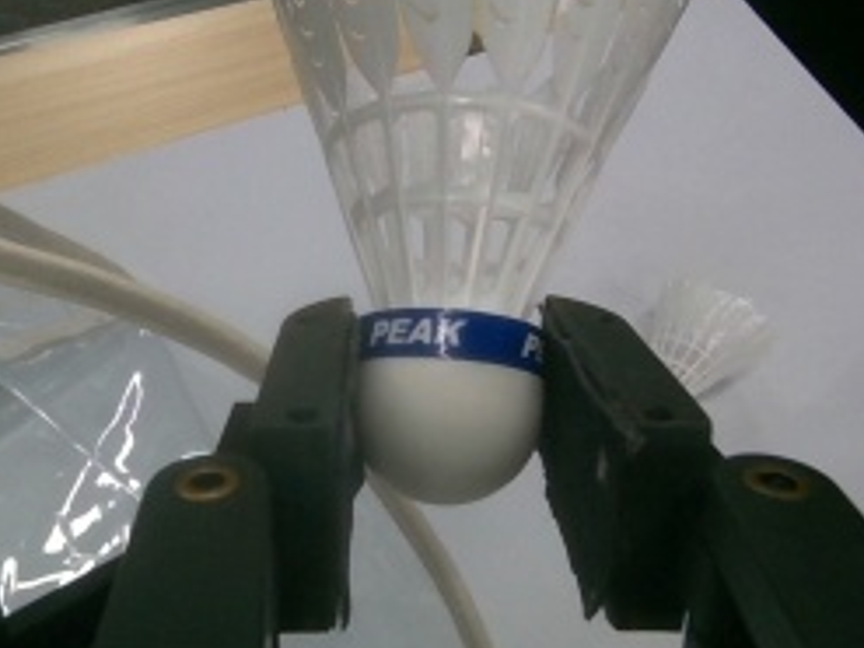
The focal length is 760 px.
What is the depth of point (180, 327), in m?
0.155
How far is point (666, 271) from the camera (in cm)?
45.0
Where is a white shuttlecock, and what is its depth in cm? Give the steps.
Position in the image: (704, 331)
Edge pixels: (664, 290), (743, 369)
Apparent size = sqrt((743 - 664)^2 + (369 - 290)^2) = 112 px
Actual size: about 5.7 cm
Depth = focal length * actual size / apparent size = 760 * 5.7 / 112 = 38.7 cm
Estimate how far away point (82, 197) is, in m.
0.377
